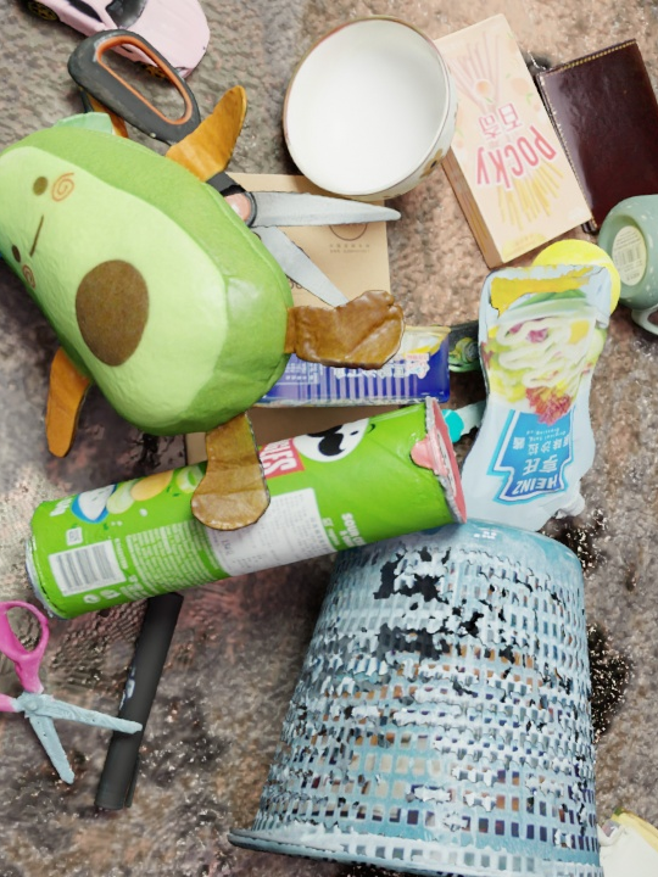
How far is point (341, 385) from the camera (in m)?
0.669
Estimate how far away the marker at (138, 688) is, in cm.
67.1
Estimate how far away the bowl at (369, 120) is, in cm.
71.6
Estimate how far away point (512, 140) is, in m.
0.770
